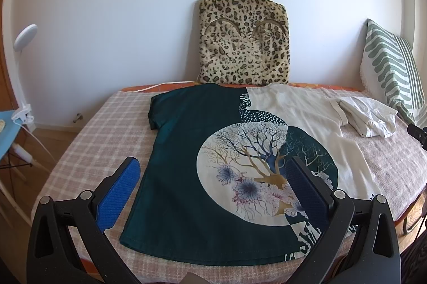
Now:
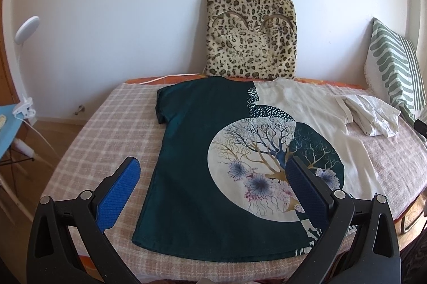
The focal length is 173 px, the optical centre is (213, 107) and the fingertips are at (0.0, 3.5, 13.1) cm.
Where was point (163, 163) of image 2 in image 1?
[153, 168]
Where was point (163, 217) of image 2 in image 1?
[150, 219]
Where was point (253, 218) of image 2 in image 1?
[241, 221]
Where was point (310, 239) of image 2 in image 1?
[300, 244]
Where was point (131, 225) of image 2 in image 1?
[119, 227]
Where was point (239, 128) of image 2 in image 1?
[229, 133]
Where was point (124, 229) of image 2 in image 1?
[114, 230]
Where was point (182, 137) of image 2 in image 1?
[173, 142]
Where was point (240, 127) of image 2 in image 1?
[231, 132]
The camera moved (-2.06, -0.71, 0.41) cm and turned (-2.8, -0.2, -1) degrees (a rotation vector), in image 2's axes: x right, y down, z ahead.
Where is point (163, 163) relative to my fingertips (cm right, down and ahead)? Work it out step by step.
In image 1: (153, 168)
Lens distortion: small
Without the rotation = (153, 168) rotated by (2.8, 0.2, 1) degrees = (154, 158)
Shift in x = 154 − 163 = -9 px, too small to triangulate
Estimated depth ≈ 28.8 cm
Right of the camera ≈ -8.9 cm
Down from the camera ≈ 10.1 cm
From the fingertips = (right, down, depth) − fingertips = (-8.9, 10.1, 28.8) − (0.0, 3.5, 13.1) = (-8.9, 6.6, 15.7) cm
Is that point where the fingertips would close? no
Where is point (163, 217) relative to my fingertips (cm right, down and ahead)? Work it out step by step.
In image 1: (150, 219)
Lens distortion: too large to triangulate
Estimated depth ≈ 20.4 cm
Right of the camera ≈ -7.2 cm
Down from the camera ≈ 15.9 cm
From the fingertips = (right, down, depth) − fingertips = (-7.2, 15.9, 20.4) − (0.0, 3.5, 13.1) = (-7.2, 12.4, 7.3) cm
Is that point where the fingertips would close? no
